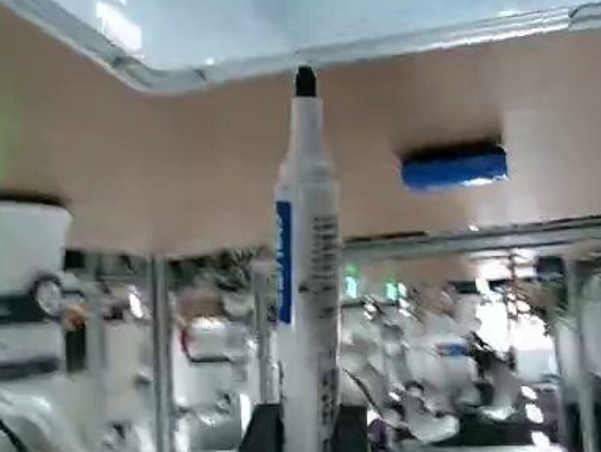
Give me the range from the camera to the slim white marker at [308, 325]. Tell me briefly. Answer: It's 13.9cm away.
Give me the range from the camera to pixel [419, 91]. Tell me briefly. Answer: It's 43.5cm away.
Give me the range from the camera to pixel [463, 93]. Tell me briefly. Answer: It's 44.4cm away.
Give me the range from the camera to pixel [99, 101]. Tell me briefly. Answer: It's 42.7cm away.
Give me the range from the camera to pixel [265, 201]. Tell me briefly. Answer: It's 83.2cm away.
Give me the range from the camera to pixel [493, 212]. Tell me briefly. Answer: It's 104.0cm away.
